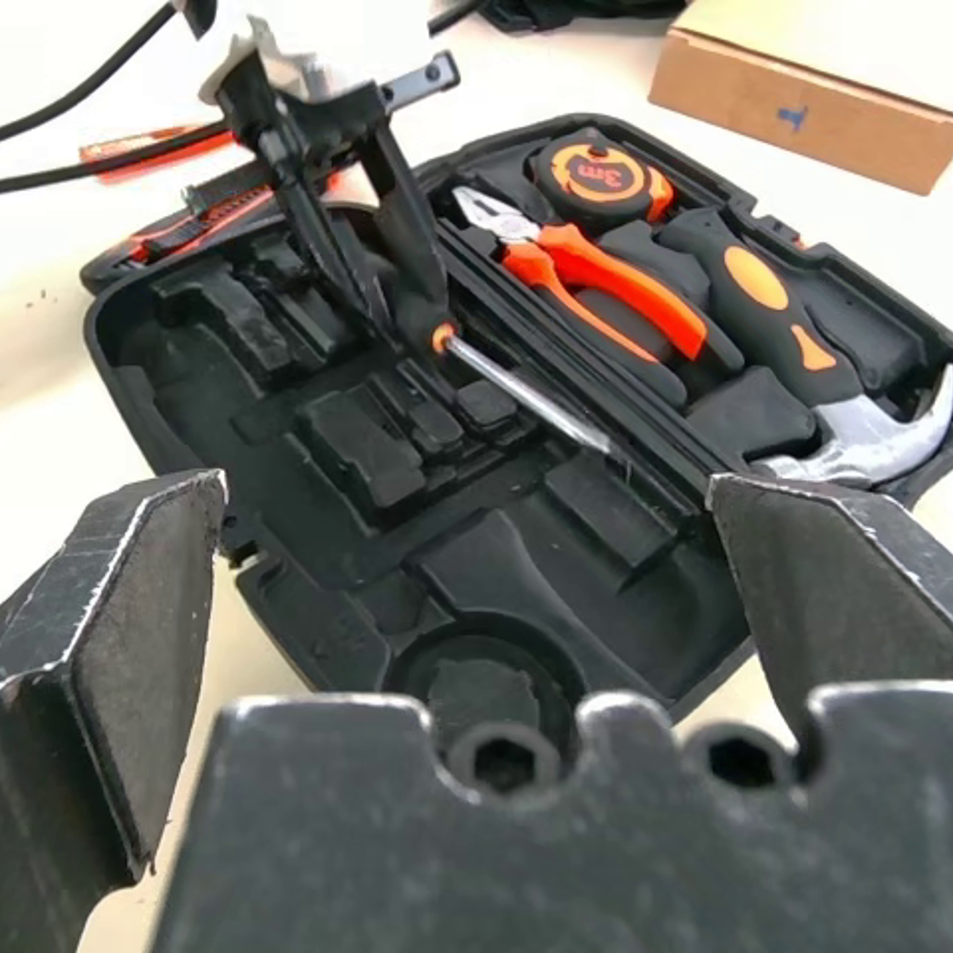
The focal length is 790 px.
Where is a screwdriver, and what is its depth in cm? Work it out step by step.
Location: (447, 342)
Endpoints: (436, 333), (615, 457)
Size in the image = sqrt((615 - 436)^2 + (457 - 333)^2) = 218 px
Real size ≈ 7.9 cm
Distance = focal length * real size / size in the image = 790 * 7.9 / 218 = 28.6 cm
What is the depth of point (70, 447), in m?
0.292
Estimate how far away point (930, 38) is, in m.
0.458
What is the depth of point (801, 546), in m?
0.082
